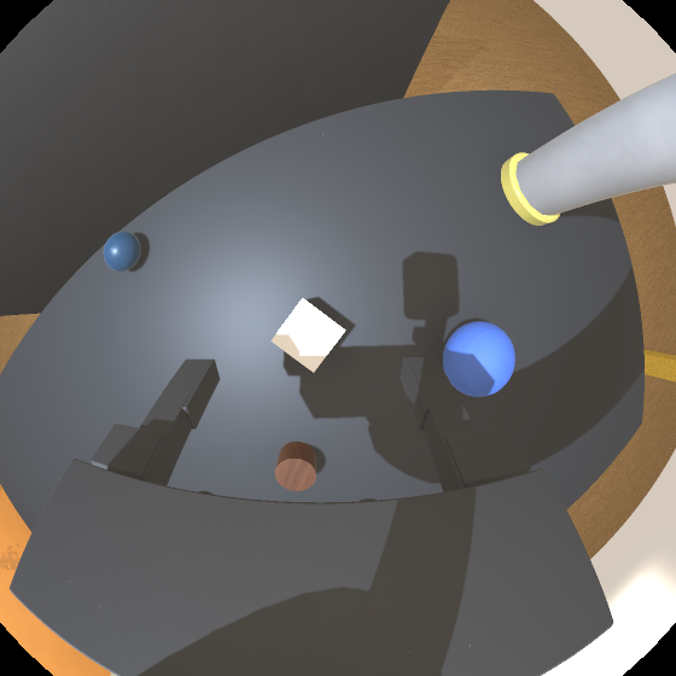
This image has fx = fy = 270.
**What's the camera depth reading for the cylinder seen at (296, 466)?
(A) 170.4 centimetres
(B) 21.9 centimetres
(C) 43.4 centimetres
(D) 86.0 centimetres**
B

**How far away from the viewer does the block seen at (308, 334) sit?
(A) 11.9 centimetres
(B) 7.1 centimetres
(C) 20.1 centimetres**
C

**Estimate the camera's range to the spot at (462, 86).
(A) 100.5 centimetres
(B) 40.3 centimetres
(C) 25.5 centimetres
(D) 63.6 centimetres**
A

